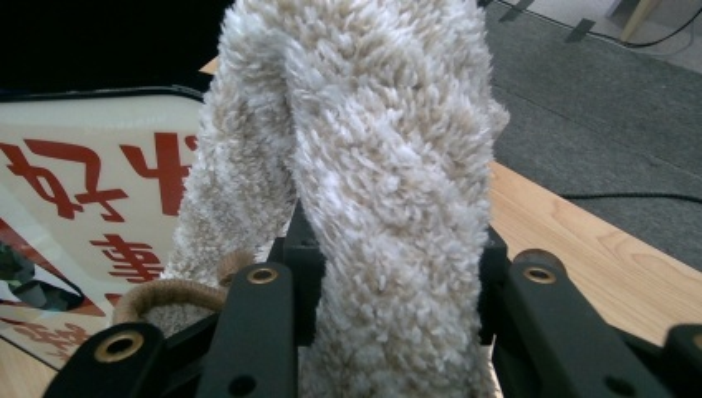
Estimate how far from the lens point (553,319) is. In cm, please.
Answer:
6.1 centimetres
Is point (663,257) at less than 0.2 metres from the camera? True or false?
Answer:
false
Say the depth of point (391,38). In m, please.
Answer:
0.070 metres
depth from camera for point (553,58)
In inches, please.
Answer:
51.1 inches
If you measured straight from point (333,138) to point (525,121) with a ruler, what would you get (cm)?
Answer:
128.7 centimetres
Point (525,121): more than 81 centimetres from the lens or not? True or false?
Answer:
true
